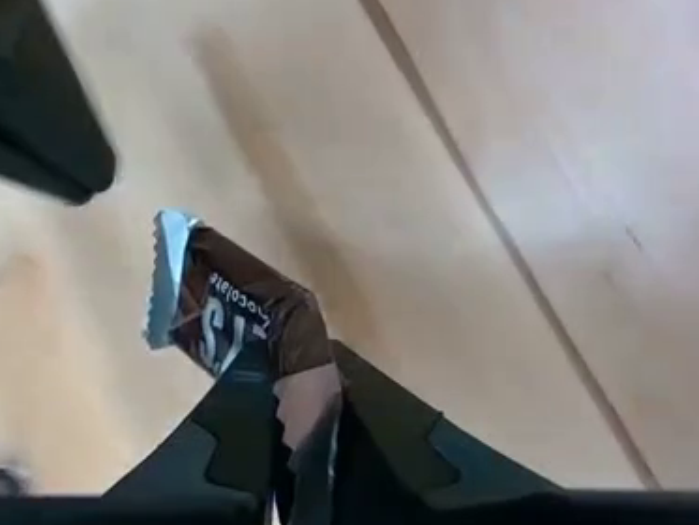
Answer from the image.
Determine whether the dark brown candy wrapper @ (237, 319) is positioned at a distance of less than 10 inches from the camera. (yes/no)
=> yes
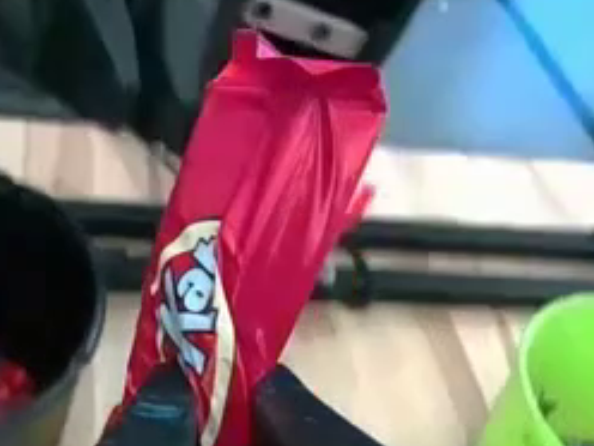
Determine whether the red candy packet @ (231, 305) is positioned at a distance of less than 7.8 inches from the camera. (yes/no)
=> yes
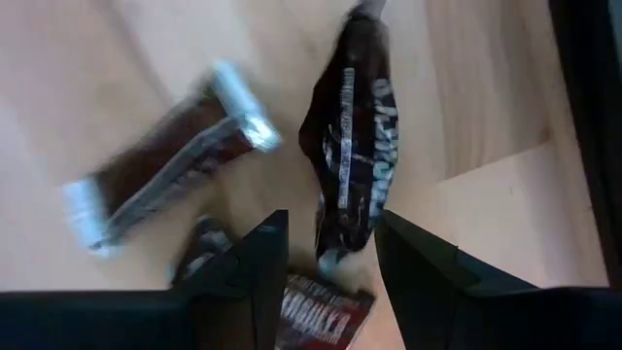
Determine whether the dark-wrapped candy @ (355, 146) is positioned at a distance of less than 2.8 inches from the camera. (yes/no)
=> no
